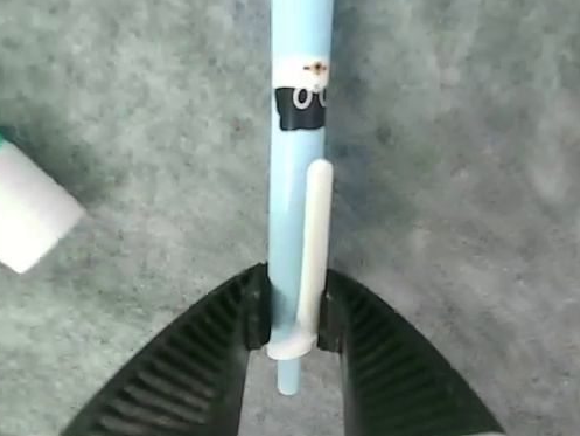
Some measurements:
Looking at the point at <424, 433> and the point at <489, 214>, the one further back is the point at <489, 214>.
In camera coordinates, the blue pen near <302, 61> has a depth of 9.6 cm.
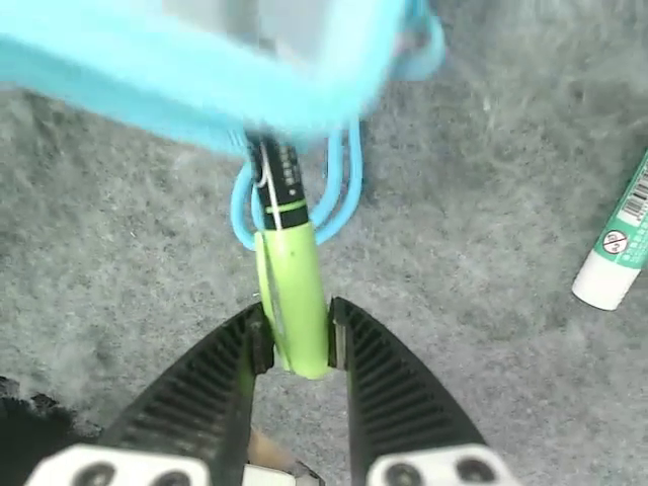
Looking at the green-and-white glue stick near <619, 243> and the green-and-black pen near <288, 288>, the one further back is the green-and-white glue stick.
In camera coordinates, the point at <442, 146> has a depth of 19.4 cm.
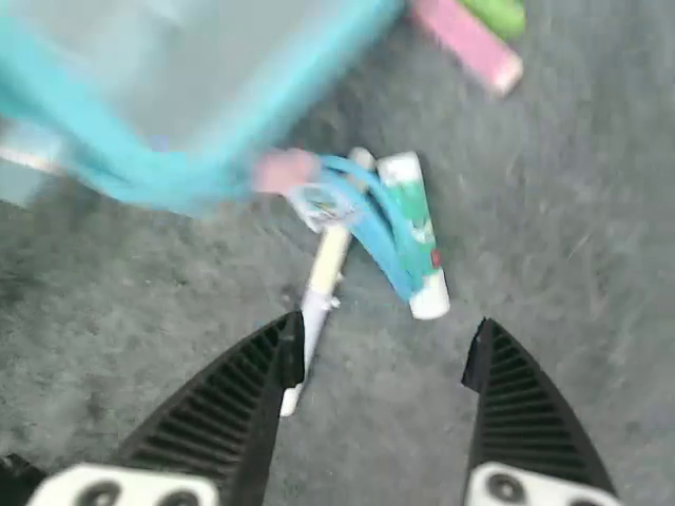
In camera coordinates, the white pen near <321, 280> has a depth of 24.2 cm.
